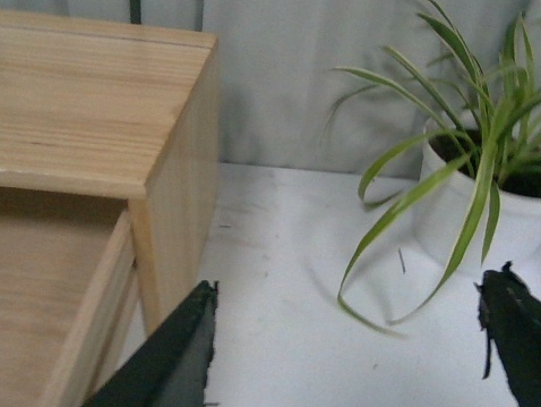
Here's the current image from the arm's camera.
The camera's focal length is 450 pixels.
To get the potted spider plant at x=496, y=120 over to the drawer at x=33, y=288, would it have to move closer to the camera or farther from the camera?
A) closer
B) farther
A)
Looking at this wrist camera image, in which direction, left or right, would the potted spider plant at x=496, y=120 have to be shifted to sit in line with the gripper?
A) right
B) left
B)
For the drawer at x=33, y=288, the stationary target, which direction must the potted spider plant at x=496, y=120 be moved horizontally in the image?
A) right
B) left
B)
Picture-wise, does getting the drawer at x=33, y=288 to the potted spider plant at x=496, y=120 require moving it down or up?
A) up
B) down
A)
